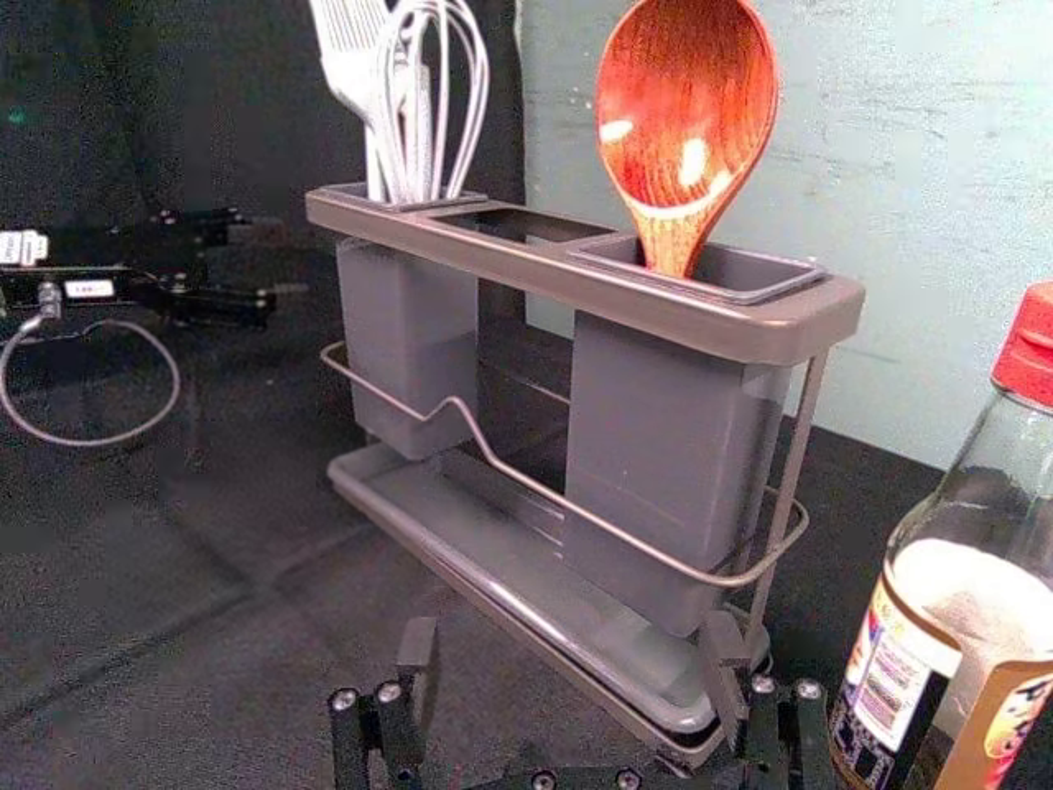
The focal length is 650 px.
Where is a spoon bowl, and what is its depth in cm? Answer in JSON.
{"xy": [688, 83], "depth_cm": 20.9}
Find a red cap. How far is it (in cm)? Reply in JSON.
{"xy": [1025, 362], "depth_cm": 14.7}
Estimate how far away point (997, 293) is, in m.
0.599
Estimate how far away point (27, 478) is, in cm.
36.6
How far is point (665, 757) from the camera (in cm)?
22.6
